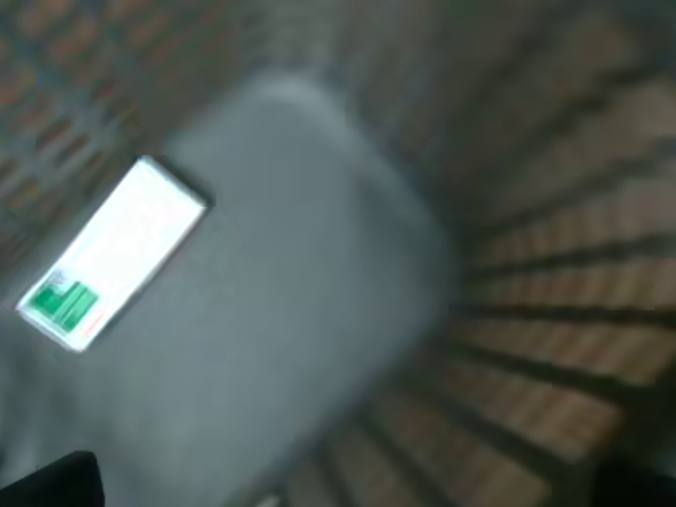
The green label lies at roughly 35.5 cm from the camera.
Relative to my fingers, the green label is on my left.
